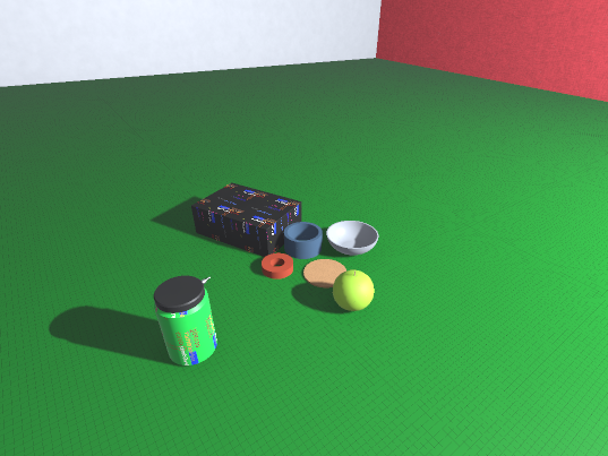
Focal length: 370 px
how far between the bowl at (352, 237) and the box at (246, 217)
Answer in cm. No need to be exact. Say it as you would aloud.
Twenty-seven centimetres.
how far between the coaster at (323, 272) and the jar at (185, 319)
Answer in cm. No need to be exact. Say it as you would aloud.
Thirty-four centimetres.
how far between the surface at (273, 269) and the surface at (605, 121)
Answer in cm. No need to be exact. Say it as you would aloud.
Two hundred sixteen centimetres.
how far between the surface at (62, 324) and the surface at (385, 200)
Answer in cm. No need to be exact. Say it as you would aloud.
Eighty-six centimetres.
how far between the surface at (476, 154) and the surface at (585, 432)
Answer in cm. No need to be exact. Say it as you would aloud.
One hundred eighteen centimetres.
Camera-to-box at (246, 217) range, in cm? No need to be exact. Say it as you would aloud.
Eighty-seven centimetres.
